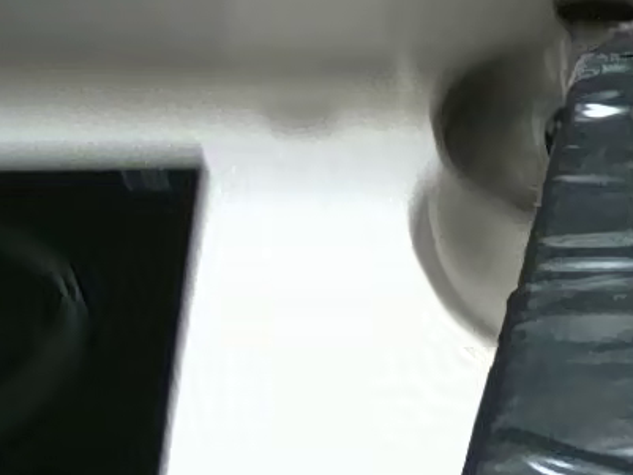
> Farther one, the point at (65,373) or the point at (272,37)? Answer in JSON.
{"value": "point at (272,37)"}
> How far is the point at (551,21) from me, looking through this camera, in centimetres? Answer in JSON.
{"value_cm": 79.0}
> From the camera, how far is the point at (307,183), in centimetres? Answer in JSON.
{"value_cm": 76.1}
> Can you tell how far the point at (343,92) is from the camera, in centimetres? Answer in JSON.
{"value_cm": 82.6}
